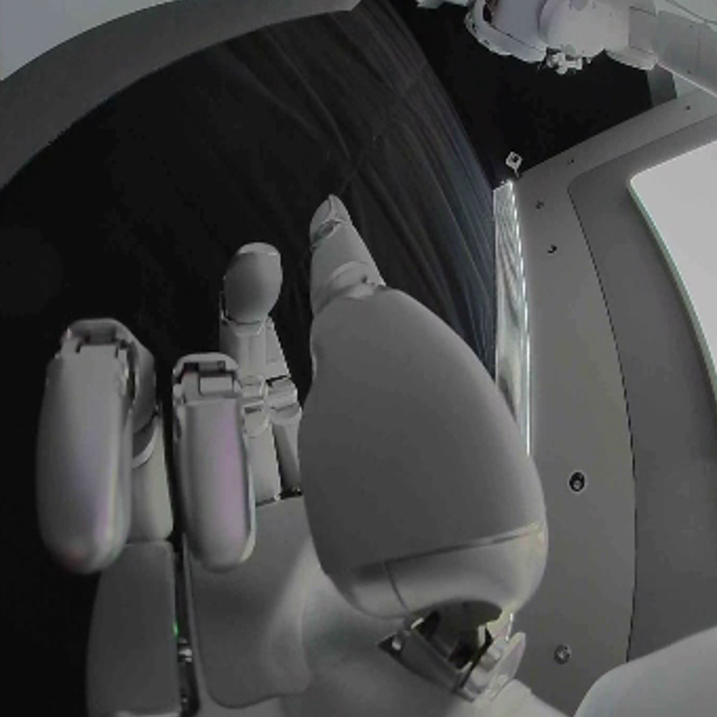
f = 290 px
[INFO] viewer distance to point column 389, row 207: 95.0 centimeters
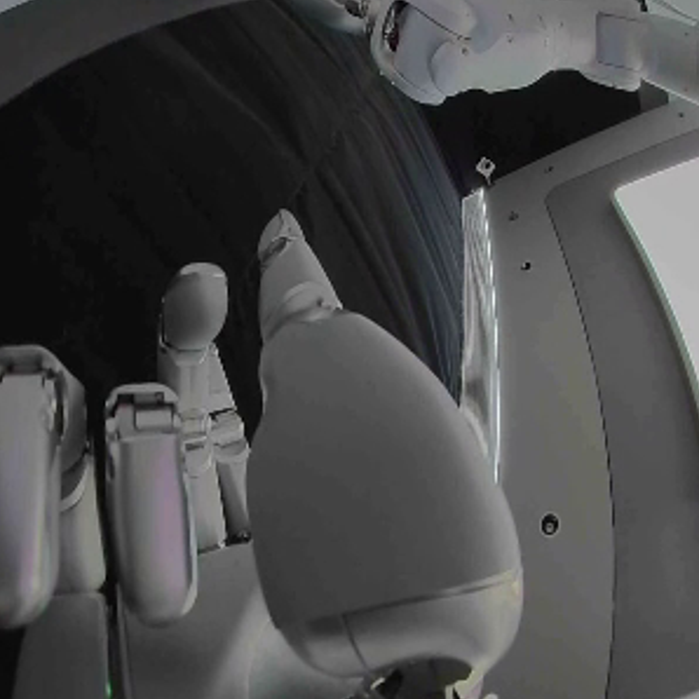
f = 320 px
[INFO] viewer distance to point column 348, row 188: 104.2 centimeters
